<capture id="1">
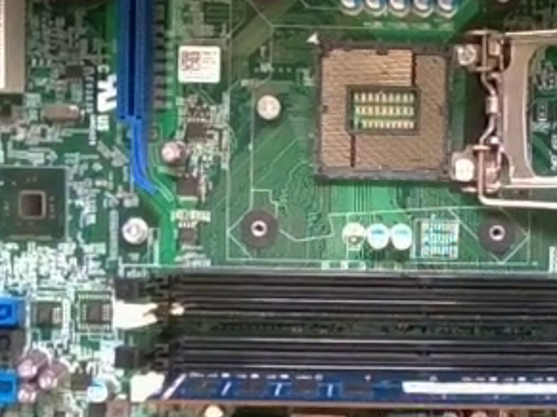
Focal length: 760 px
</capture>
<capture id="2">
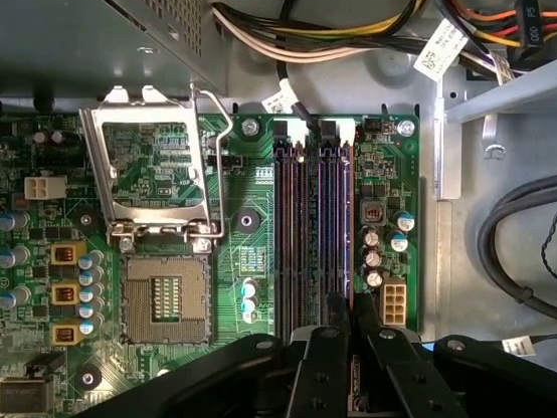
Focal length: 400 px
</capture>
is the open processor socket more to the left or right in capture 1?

right

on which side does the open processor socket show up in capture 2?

left

